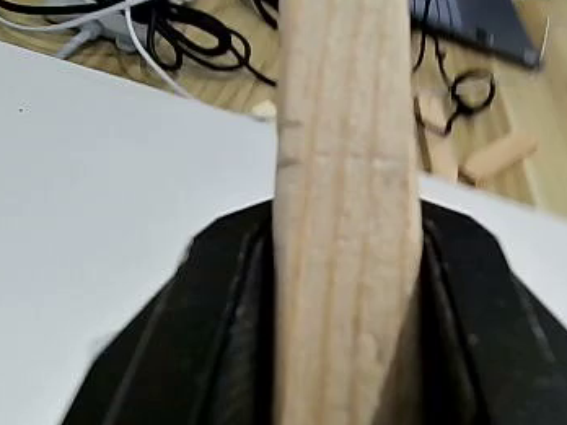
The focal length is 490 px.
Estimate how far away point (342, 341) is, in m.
0.07
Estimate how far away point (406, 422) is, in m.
0.07
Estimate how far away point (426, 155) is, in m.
0.44
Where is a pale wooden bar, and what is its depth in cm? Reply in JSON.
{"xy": [341, 5], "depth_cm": 8.9}
